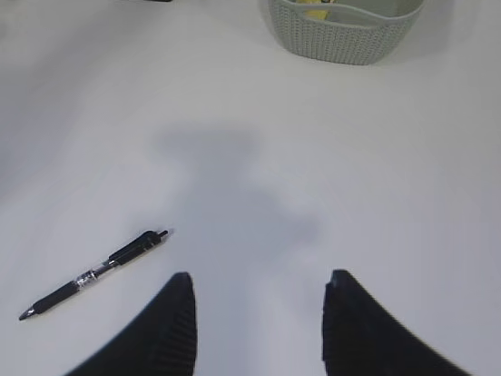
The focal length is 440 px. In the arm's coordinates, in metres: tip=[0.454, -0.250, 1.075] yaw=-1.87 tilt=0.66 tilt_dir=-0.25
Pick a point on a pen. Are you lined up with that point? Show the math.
Pen: pixel (152, 239)
Going straight down, the gripper lands at: (264, 294)
Gap right in the image: about -0.104 m
Gap up in the image: about 0.052 m
Image right, in the arm's axes = (cos(yaw), sin(yaw)) = (cos(-1.87), sin(-1.87)) = (-0.295, -0.956)
Image up, in the arm's axes = (-sin(yaw), cos(yaw)) = (0.956, -0.295)
Move = gap right * image right + gap up * image up = -0.104 * (-0.295, -0.956) + 0.052 * (0.956, -0.295) = (0.080, 0.084) m
New position = tip + move = (0.454, -0.250) + (0.080, 0.084) = (0.534, -0.166) m
Distance to move = sqrt(0.080^2 + 0.084^2) = 0.116 m
Lined up (within 0.02 m)? 0.116 >= 0.02, so no
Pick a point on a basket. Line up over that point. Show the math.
Basket: pixel (367, 22)
Going straight down, the gripper lands at: (264, 294)
Gap right in the image: about 0.096 m
Gap up in the image: about 0.237 m
Image right, in the arm's axes = (cos(yaw), sin(yaw)) = (cos(-1.87), sin(-1.87)) = (-0.295, -0.956)
Image up, in the arm's axes = (-sin(yaw), cos(yaw)) = (0.956, -0.295)
Move = gap right * image right + gap up * image up = 0.096 * (-0.295, -0.956) + 0.237 * (0.956, -0.295) = (0.198, -0.162) m
New position = tip + move = (0.454, -0.250) + (0.198, -0.162) = (0.652, -0.412) m
Distance to move = sqrt(0.198^2 + (-0.162)^2) = 0.256 m
Lined up before the move (within 0.02 m)? 0.256 >= 0.02, so no
